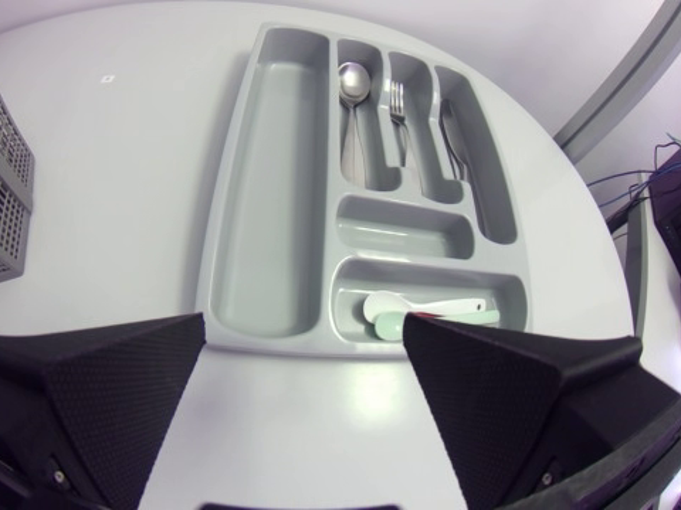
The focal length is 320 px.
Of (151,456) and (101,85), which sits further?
(101,85)

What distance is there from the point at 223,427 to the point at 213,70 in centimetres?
38.5

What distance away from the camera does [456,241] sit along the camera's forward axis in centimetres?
28.6

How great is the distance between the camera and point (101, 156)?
0.24 m

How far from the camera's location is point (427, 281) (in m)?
0.27

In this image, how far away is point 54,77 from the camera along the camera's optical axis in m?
0.26

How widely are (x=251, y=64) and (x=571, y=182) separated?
0.53 metres

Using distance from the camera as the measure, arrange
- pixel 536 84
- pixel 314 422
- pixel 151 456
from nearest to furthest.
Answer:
1. pixel 151 456
2. pixel 314 422
3. pixel 536 84

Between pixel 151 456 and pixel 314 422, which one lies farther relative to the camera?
pixel 314 422

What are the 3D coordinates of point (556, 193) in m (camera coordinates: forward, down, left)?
(0.419, -0.090, -0.344)

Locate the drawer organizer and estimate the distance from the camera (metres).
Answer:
(278, 184), 0.283 metres

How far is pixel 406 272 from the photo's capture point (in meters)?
0.25

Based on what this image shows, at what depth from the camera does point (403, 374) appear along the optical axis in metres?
0.24

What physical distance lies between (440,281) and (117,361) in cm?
25.5

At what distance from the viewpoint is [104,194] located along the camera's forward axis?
23.2 centimetres

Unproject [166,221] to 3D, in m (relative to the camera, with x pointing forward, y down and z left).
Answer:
(0.241, -0.027, 0.145)

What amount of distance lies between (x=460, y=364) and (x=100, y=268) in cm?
26.1

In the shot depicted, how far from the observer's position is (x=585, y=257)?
383 millimetres
